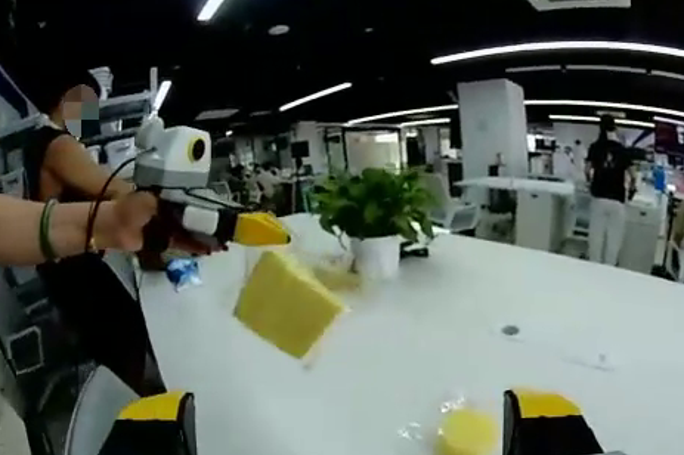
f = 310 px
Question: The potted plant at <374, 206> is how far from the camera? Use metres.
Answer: The potted plant at <374, 206> sits about 0.797 m away.

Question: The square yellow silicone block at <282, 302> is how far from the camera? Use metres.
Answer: The square yellow silicone block at <282, 302> sits about 0.277 m away.

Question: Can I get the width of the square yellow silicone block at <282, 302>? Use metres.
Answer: Maybe 0.086 m.

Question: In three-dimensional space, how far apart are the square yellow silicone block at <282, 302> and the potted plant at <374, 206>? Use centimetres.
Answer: Somewhere around 56.3 cm.

